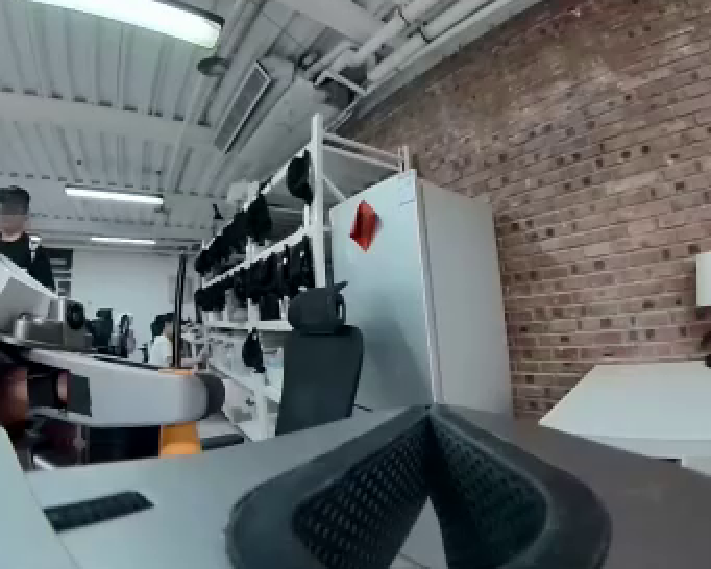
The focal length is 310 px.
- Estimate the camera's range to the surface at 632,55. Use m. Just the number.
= 0.787
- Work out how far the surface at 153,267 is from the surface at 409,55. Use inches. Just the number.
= 223.0
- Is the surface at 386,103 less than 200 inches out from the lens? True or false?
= true
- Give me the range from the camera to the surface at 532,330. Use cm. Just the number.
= 128.1
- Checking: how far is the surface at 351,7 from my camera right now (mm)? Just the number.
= 1585
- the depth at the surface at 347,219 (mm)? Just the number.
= 1327
